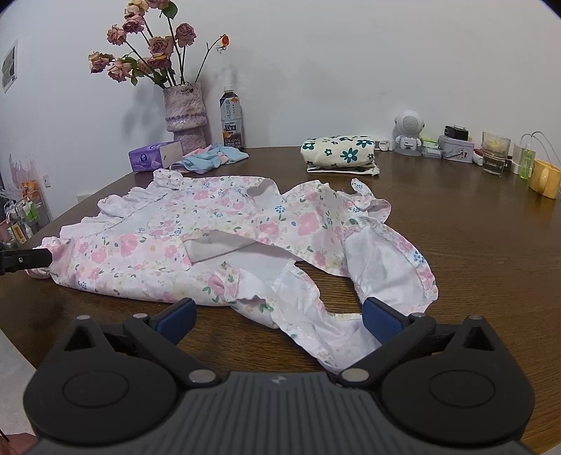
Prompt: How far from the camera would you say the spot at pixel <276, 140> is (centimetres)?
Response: Close to 79.5 centimetres.

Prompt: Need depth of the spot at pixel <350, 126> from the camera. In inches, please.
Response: Somewhere near 28.3 inches.

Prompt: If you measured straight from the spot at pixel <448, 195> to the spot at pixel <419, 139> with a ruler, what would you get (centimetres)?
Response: 34.6 centimetres

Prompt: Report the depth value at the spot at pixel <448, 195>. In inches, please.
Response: About 15.5 inches from the camera.

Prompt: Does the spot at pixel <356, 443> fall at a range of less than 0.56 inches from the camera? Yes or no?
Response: no

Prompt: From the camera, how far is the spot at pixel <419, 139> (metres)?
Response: The camera is 0.647 metres from the spot at pixel <419, 139>.

